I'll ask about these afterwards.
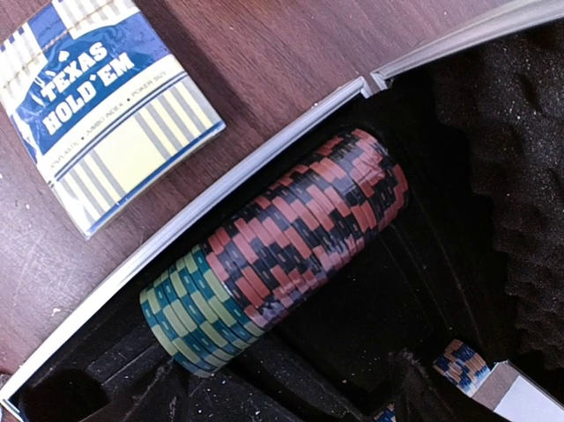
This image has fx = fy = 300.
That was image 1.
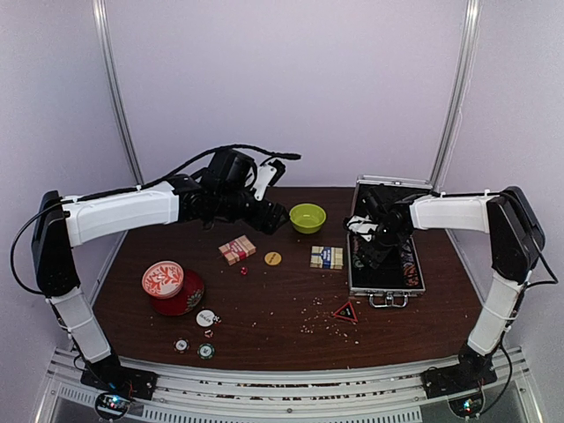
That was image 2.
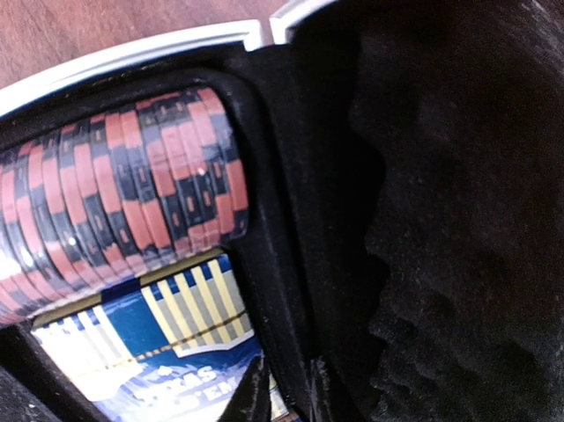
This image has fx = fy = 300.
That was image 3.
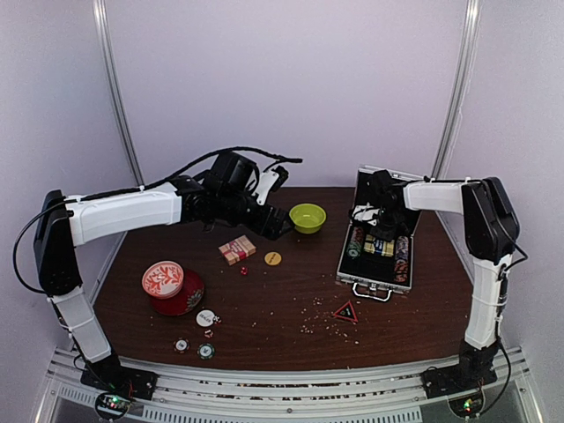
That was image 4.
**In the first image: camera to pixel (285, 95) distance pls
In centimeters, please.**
~12.7 cm.

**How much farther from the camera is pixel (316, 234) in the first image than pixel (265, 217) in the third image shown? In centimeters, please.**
2.3 cm.

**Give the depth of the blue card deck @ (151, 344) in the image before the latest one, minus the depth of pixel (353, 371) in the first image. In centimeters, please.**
-7.0 cm.

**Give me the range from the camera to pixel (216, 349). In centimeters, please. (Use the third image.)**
~8.7 cm.

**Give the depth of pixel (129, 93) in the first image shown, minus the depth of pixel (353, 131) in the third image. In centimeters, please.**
2.2 cm.

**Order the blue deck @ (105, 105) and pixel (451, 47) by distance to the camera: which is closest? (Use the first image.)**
Pixel (451, 47).

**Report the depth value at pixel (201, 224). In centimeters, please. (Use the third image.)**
~5.8 cm.

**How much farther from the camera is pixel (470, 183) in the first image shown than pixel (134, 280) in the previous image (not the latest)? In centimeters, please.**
3.5 cm.

